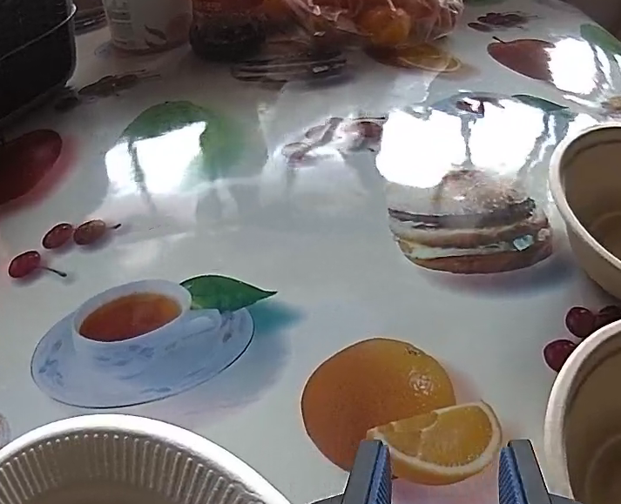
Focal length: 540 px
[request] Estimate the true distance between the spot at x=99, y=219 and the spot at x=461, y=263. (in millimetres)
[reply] 201 millimetres
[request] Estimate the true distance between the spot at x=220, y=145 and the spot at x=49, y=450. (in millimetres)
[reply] 216 millimetres
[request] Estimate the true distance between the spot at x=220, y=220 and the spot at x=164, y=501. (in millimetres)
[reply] 159 millimetres
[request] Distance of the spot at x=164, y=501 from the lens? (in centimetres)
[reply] 16.0 centimetres
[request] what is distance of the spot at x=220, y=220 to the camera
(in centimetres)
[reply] 28.7 centimetres
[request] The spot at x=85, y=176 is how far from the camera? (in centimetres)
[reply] 31.7 centimetres
